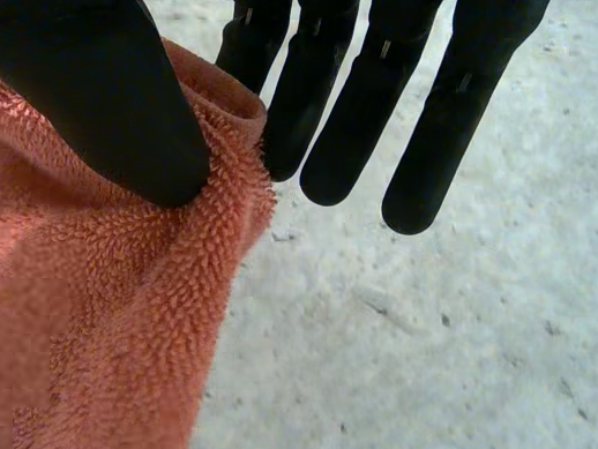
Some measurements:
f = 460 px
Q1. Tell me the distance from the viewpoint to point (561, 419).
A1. I'd estimate 458 millimeters.

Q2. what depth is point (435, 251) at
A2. Somewhere near 526 millimeters.

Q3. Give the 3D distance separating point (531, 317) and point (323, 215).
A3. Around 247 millimeters.

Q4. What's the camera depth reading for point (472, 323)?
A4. It's 493 millimeters away.

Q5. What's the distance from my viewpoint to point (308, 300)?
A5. It's about 486 millimeters away.

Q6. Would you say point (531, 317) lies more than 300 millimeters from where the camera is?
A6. yes

